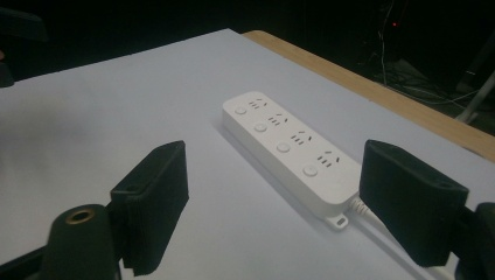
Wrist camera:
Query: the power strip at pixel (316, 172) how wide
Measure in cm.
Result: 7.3cm.
